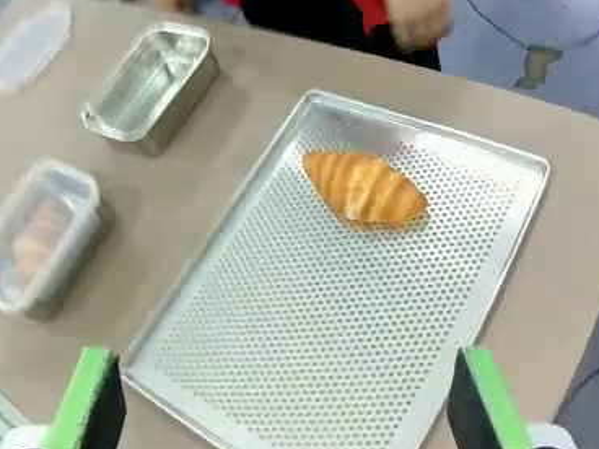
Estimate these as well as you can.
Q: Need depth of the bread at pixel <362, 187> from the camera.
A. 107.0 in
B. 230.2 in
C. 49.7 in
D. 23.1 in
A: D.
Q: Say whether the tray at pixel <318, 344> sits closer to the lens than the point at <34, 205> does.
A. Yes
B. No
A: A.
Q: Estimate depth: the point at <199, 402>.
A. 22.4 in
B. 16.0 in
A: A.
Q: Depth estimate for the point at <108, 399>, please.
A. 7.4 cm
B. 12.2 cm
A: B.
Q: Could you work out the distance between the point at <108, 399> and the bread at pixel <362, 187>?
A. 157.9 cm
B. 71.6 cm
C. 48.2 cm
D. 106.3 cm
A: C.
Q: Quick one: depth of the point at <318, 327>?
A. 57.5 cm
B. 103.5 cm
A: A.
